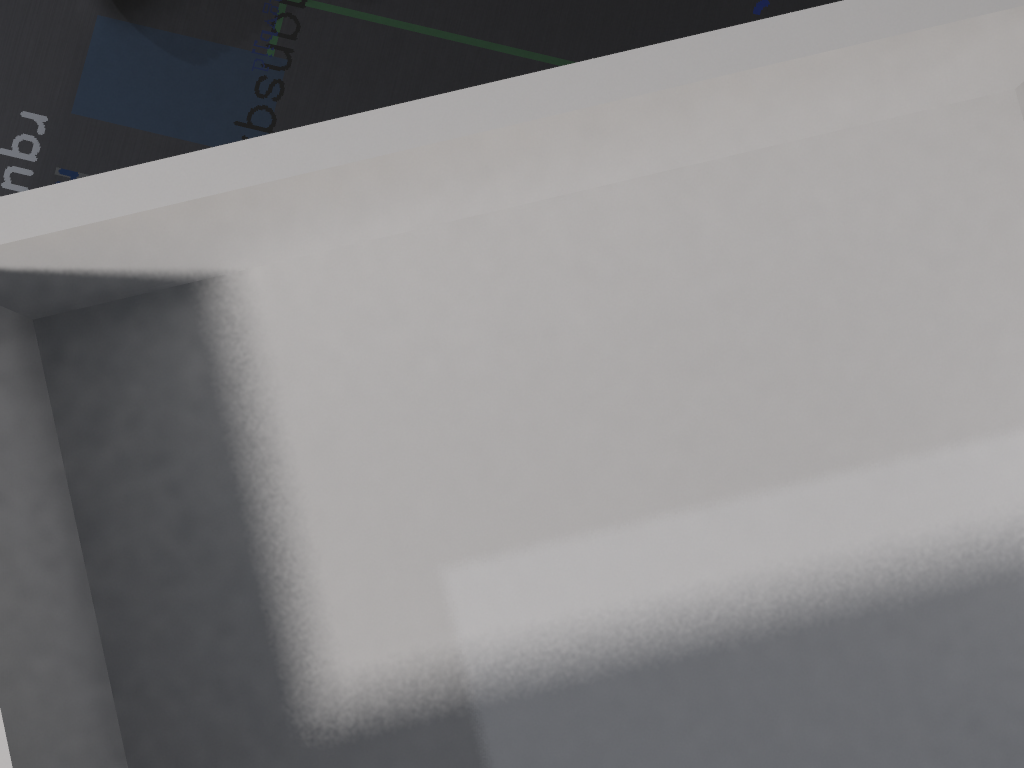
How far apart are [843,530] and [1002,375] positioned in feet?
0.15

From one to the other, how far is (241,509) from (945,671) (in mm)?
146

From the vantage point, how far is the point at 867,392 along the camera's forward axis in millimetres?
321

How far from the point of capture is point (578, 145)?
28.4 centimetres

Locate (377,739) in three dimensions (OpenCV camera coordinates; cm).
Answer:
(-2.7, 7.1, 31.4)

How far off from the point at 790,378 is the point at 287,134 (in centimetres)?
12.0

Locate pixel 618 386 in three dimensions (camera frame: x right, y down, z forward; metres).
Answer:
(0.022, 0.001, 0.321)

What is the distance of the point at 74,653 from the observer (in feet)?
0.97

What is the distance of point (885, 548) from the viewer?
0.32m

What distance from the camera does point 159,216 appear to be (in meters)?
0.26

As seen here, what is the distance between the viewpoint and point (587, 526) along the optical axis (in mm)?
318

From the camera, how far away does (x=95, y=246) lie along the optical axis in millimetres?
272

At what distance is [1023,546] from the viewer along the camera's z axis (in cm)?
31.8

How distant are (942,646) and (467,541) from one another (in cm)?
9.8

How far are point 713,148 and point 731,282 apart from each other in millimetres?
28

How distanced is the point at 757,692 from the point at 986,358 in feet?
0.27

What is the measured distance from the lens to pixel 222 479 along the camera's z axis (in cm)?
31.9

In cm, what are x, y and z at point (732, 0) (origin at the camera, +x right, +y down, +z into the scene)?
(4.7, -8.1, 33.1)
